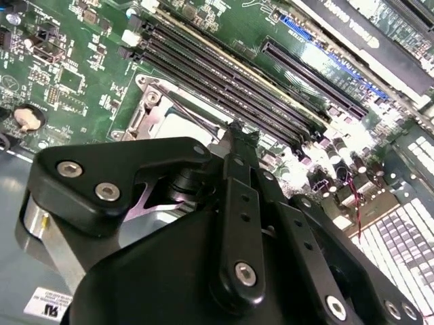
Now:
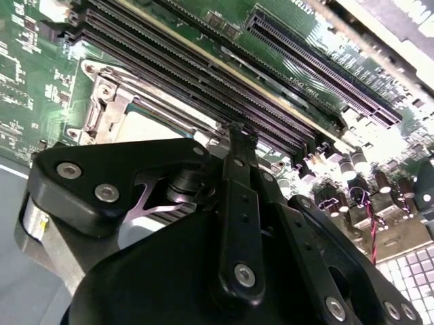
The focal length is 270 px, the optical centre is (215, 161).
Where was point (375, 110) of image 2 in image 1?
[350, 106]
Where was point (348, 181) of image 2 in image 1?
[334, 165]
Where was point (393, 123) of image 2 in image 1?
[363, 115]
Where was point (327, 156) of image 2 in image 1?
[319, 142]
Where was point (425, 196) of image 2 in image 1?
[392, 175]
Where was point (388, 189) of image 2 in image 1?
[364, 169]
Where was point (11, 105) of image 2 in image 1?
[68, 113]
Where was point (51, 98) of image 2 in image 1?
[103, 106]
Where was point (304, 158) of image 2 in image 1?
[302, 145]
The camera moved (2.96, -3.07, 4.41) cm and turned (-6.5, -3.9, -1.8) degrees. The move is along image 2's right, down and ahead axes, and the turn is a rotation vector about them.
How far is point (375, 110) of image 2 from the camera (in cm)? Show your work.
In image 1: (350, 106)
Lens distortion: small
Without the rotation = (350, 106) rotated by (6.5, 3.9, 1.8) degrees = (381, 75)
Disparity in y = 75 − 110 = -35 px
Pixels from centre = 75 − 161 = -86 px
Depth = (focal length × move down − pixels from centre × move ahead) ÷ disparity = (270 × (-3.07) − (-86) × 4.41) ÷ (-35) = (-828.9 − (-379.26)) ÷ (-35) = -449.64 ÷ (-35) = 12.8 cm
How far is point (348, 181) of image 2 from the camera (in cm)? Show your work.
In image 1: (334, 165)
Lens distortion: small
Without the rotation = (334, 165) rotated by (6.5, 3.9, 1.8) degrees = (358, 138)
Disparity in y = 138 − 181 = -43 px
Pixels from centre = 138 − 161 = -23 px
Depth = (focal length × move down − pixels from centre × move ahead) ÷ disparity = (270 × (-3.07) − (-23) × 4.41) ÷ (-43) = (-828.9 − (-101.43)) ÷ (-43) = -727.47 ÷ (-43) = 16.9 cm
